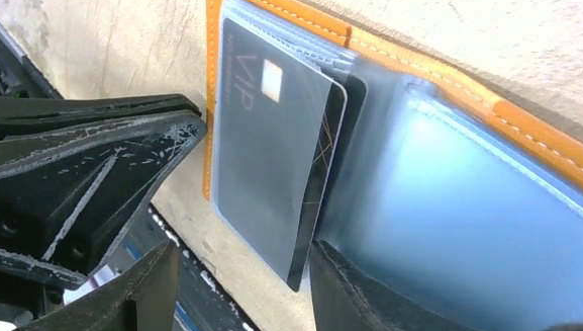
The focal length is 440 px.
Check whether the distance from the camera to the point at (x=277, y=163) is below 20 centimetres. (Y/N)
Y.
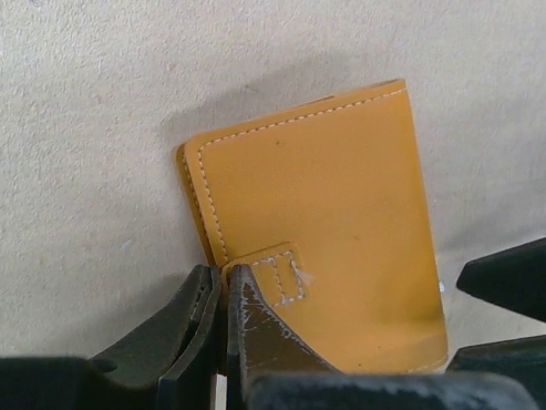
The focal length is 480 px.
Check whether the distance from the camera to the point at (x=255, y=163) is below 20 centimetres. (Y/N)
Y.
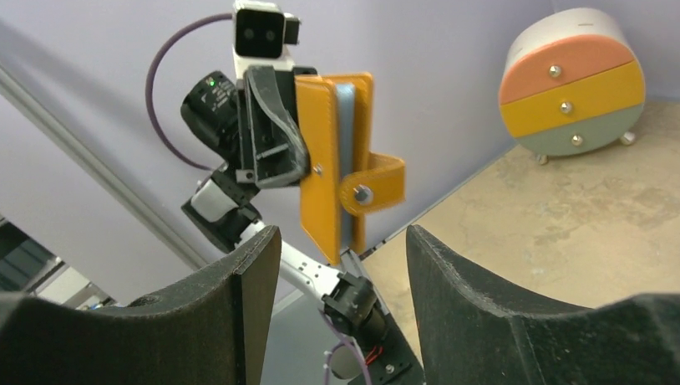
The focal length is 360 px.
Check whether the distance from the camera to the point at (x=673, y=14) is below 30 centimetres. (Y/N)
N.
